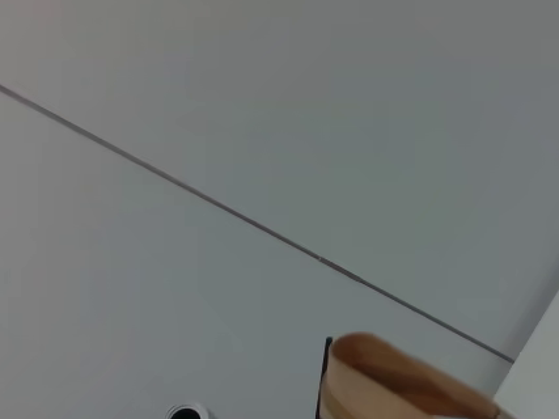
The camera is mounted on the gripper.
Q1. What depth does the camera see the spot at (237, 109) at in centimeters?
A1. It's roughly 72.8 cm from the lens.

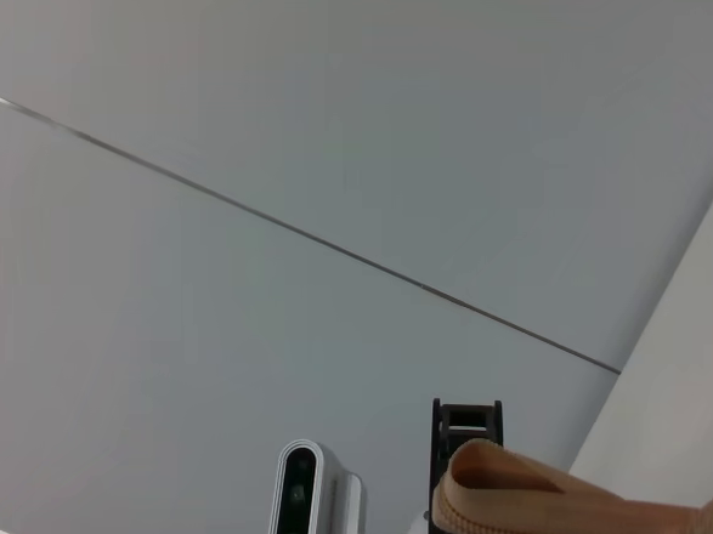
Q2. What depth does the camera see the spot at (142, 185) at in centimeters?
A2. It's roughly 71.2 cm from the lens.

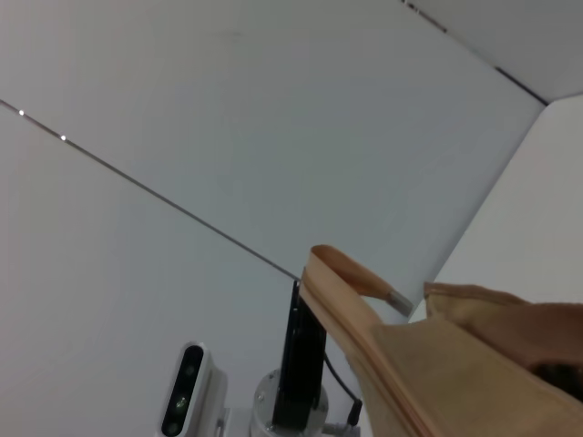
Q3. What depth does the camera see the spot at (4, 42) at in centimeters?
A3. It's roughly 73.5 cm from the lens.

